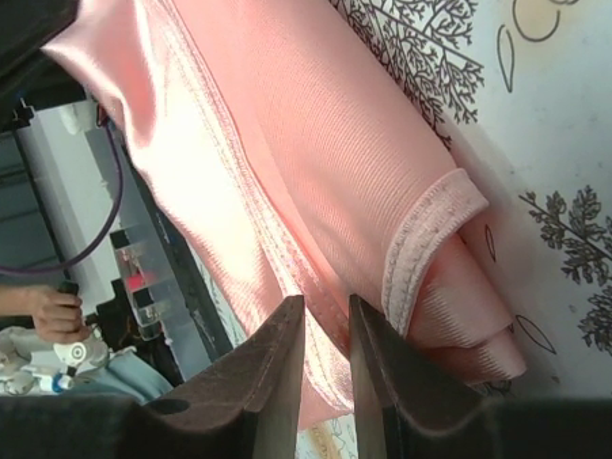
Weighing point (204, 291) against point (250, 222) for camera distance, the nearer is point (250, 222).
From the viewpoint of this photo, point (528, 304) is 0.093 m away.
Point (235, 395) sits 0.079 m from the camera.
Of point (512, 40) and point (319, 349), the camera is farther from point (319, 349).
